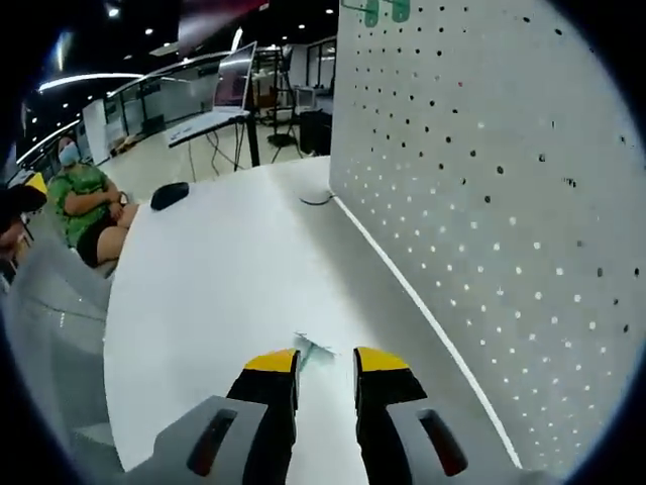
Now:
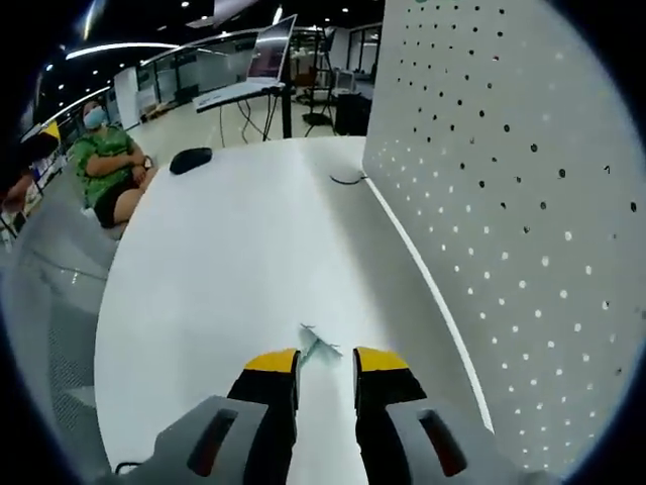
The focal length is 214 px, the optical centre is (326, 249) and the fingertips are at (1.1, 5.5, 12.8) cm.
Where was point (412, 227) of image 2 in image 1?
[380, 238]
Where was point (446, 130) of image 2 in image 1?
[400, 147]
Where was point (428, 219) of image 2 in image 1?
[393, 228]
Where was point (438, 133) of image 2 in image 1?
[393, 151]
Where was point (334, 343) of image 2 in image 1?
[328, 346]
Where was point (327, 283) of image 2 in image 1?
[312, 296]
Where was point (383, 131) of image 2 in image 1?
[344, 151]
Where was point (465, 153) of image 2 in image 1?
[417, 165]
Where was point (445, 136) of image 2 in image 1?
[399, 153]
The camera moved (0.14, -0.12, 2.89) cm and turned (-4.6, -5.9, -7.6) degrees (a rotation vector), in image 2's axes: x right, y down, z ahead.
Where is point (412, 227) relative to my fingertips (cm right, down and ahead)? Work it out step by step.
Match in image 1: (380, 238)
Lens distortion: small
Without the rotation = (380, 238) rotated by (4.6, 5.9, 7.6) degrees = (407, 229)
Shift in x = 407 - 412 = -5 px, too small to triangulate
Depth by eye ≈ 23.9 cm
Right of the camera ≈ 10.2 cm
Down from the camera ≈ -2.6 cm
From the fingertips = (right, down, depth) - fingertips = (10.2, -2.6, 23.9) - (1.1, 5.5, 12.8) = (9.1, -8.1, 11.1) cm
If I closed now, would that point be between the fingertips? no
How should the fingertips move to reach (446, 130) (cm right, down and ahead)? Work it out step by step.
Match in image 1: (400, 147)
Lens distortion: too large to triangulate
Depth by eye ≈ 14.9 cm
Right of the camera ≈ 10.9 cm
Down from the camera ≈ -10.8 cm
From the fingertips = (right, down, depth) - fingertips = (10.9, -10.8, 14.9) - (1.1, 5.5, 12.8) = (9.8, -16.3, 2.1) cm
If I closed now, would that point be between the fingertips? no
